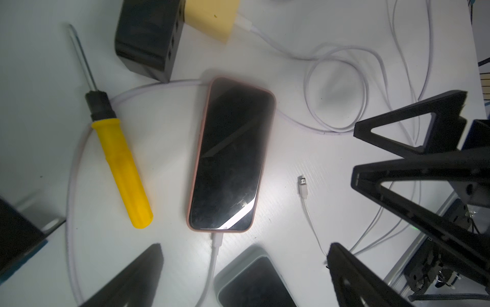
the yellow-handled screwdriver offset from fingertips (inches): 4.3 left; 1.8 up; 2.7 forward
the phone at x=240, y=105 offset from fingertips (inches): 0.1 left; 1.9 up; 4.5 forward
